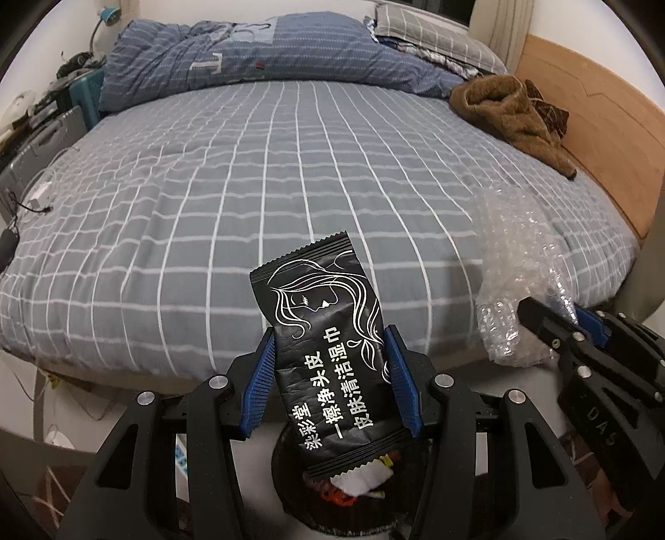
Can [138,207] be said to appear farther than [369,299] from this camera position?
Yes

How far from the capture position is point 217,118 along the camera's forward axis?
1.494 ft

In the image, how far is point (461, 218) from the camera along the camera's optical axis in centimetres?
27.8

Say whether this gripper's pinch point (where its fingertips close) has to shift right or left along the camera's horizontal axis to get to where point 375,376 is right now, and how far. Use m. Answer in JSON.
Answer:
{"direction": "right", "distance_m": 0.020}

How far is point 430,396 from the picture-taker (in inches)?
2.82

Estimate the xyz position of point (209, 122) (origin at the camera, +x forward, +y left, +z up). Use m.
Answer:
(0.437, 0.260, 0.324)

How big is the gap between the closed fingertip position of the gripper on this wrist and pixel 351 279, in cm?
3.4

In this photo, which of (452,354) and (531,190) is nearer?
(452,354)

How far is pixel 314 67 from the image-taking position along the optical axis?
2.241ft

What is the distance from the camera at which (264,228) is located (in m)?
0.244

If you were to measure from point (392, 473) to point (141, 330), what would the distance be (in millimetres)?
490

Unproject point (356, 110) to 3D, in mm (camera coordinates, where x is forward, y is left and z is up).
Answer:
(533, -65, 398)

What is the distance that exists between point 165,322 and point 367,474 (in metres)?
0.434

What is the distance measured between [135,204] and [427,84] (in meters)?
1.040

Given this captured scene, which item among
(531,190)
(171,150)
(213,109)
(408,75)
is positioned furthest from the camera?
(408,75)

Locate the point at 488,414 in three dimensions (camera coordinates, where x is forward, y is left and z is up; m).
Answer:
(0.062, -0.051, -0.046)

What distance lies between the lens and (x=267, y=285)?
0.423 feet

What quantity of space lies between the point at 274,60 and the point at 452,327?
3.092ft

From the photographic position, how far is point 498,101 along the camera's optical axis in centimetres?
54.2

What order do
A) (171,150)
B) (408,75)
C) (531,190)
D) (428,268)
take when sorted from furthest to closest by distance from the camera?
(408,75) > (531,190) > (171,150) > (428,268)

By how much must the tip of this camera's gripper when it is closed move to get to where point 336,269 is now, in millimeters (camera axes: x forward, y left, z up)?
(0, -4, 36)

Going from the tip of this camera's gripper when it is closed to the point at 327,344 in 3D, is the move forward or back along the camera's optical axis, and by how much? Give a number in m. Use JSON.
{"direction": "back", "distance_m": 0.021}

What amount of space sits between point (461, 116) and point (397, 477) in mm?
1000

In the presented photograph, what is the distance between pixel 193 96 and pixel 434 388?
980mm

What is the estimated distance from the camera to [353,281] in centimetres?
12.6

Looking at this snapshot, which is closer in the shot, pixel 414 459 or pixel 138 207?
pixel 138 207

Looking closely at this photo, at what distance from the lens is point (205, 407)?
0.063 meters
